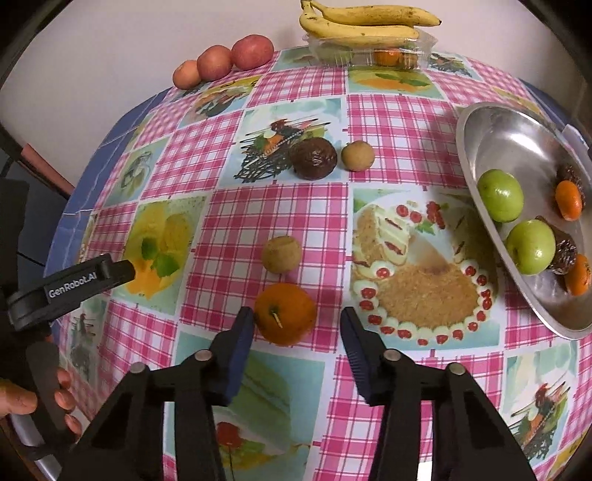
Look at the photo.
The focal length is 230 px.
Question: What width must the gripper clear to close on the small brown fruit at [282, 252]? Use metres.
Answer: 0.026m

